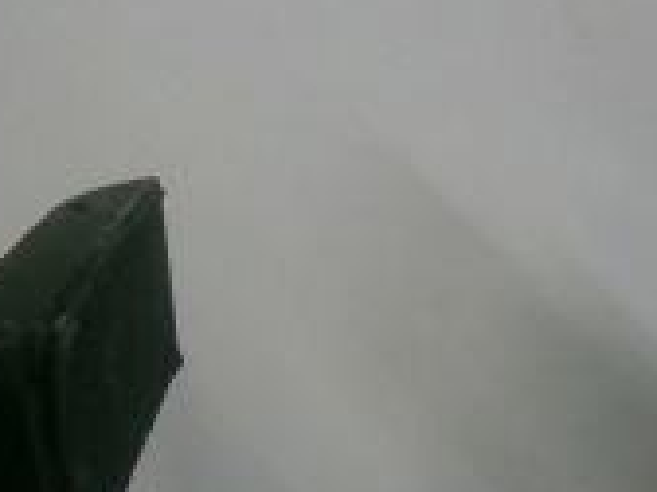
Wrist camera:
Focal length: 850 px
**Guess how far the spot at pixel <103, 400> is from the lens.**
approximately 8.2 cm

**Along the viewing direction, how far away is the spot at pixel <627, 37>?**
approximately 15.0 cm

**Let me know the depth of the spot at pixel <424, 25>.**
approximately 16.3 cm

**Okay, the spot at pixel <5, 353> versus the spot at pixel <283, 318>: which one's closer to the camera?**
the spot at pixel <5, 353>

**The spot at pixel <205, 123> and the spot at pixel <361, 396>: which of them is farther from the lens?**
the spot at pixel <205, 123>

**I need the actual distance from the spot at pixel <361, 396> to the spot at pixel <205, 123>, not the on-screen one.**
approximately 6.5 cm

